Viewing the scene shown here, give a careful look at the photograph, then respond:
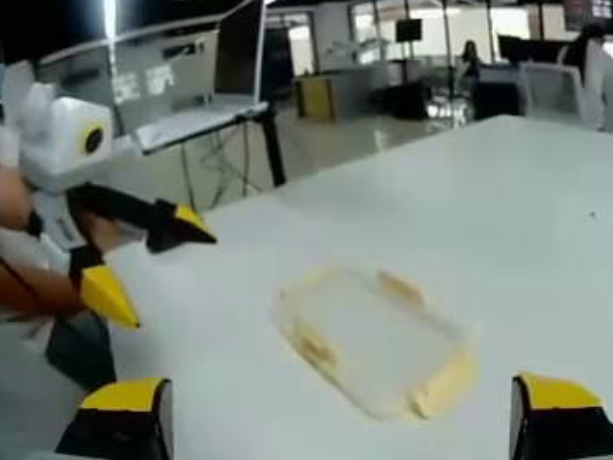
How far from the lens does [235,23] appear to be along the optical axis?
2.527 ft

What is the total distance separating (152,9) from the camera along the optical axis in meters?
4.315

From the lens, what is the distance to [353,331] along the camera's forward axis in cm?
31.9

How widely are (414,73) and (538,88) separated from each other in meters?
3.363

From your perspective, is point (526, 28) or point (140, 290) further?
point (526, 28)

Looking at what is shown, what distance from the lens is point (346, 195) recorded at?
611 mm

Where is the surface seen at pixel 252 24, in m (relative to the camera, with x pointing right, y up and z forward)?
(-0.122, 0.427, 0.675)

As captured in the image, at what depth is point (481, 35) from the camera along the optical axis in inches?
172.45

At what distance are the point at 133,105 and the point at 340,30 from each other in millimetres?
3405

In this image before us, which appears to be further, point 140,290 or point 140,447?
point 140,290

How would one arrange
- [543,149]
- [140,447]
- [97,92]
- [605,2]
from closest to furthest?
1. [140,447]
2. [543,149]
3. [605,2]
4. [97,92]

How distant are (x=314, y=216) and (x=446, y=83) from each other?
498.1cm

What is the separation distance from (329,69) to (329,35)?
677 mm

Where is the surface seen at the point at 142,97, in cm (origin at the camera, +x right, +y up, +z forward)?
(-245.5, 189.5, 472.1)

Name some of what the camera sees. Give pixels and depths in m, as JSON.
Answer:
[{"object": "yellow latch", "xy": [443, 386], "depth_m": 0.240}]

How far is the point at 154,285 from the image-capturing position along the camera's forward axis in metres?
0.444

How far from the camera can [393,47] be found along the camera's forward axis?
16.425 ft

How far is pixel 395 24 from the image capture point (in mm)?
4372
